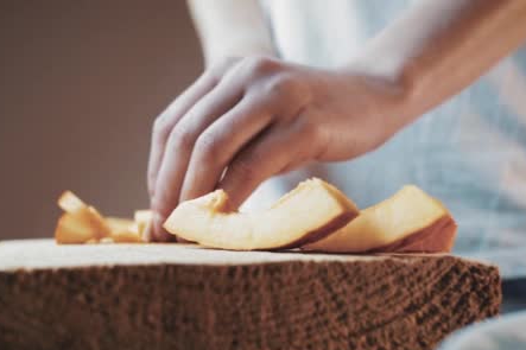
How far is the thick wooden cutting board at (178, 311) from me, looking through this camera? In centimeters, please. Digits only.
43.4
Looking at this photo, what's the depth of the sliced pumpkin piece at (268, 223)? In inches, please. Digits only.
19.1
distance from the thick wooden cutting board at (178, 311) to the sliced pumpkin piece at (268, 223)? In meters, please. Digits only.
0.074
